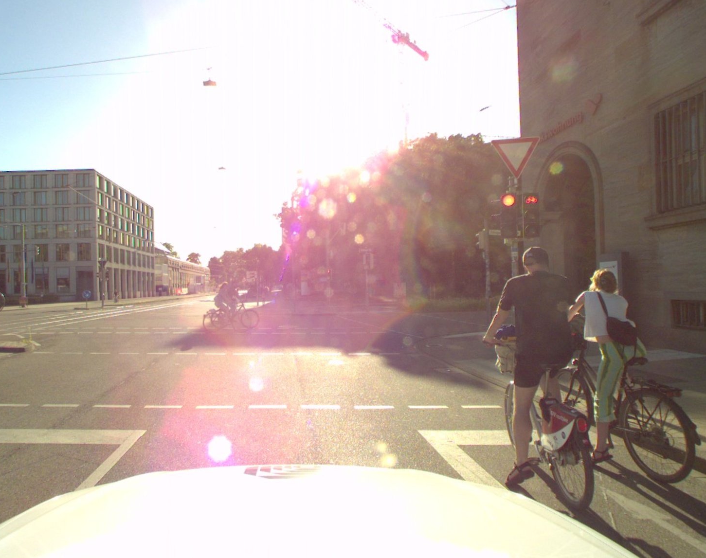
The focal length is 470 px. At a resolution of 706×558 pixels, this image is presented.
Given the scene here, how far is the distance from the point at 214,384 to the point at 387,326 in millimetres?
11613

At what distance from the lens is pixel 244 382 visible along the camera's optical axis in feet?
25.8

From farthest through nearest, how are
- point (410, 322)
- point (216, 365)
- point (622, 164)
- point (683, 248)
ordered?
point (410, 322), point (622, 164), point (683, 248), point (216, 365)

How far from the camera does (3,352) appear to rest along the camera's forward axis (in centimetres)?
1014

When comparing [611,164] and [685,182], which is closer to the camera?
[685,182]

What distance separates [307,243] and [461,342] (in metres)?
35.7

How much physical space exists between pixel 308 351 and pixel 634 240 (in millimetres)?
7405

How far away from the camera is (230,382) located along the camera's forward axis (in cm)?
759

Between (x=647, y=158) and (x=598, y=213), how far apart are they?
5.62 ft

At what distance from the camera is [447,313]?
24298 mm

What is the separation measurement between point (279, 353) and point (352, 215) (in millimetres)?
36618

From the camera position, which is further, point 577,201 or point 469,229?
point 469,229

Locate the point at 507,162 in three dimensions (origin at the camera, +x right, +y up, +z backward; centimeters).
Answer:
(270, 208, -925)

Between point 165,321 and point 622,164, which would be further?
point 165,321

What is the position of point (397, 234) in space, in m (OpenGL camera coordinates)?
(3.43, 3.78, -42.31)

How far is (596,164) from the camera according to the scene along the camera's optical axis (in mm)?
12140

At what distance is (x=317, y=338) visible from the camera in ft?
47.9

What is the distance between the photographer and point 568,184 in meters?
15.0

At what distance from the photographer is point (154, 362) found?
370 inches

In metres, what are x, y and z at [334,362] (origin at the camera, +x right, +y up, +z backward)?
(-0.48, -1.74, -10.00)

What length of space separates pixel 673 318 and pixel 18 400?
37.9 feet

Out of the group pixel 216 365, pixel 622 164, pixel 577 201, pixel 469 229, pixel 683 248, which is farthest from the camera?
pixel 469 229

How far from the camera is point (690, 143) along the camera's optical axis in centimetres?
1005
